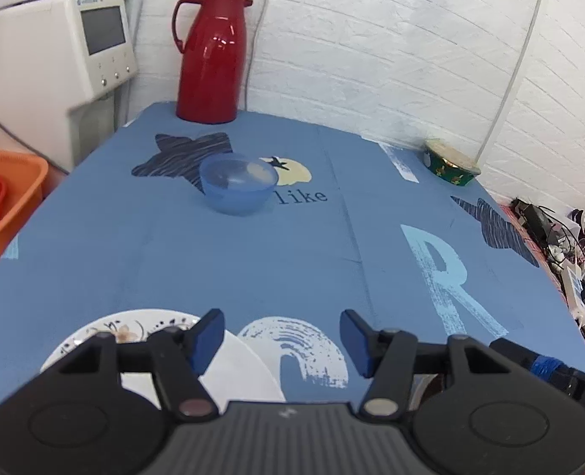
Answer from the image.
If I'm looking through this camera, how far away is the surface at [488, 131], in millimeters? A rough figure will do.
approximately 725mm
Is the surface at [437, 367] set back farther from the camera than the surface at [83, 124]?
no
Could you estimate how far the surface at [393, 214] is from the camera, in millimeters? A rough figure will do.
approximately 479mm
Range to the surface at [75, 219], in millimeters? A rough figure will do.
approximately 308mm
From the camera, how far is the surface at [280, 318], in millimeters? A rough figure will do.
approximately 285mm
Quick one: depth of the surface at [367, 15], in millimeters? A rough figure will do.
approximately 556mm
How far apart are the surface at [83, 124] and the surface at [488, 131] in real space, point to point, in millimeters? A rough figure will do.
approximately 1010mm
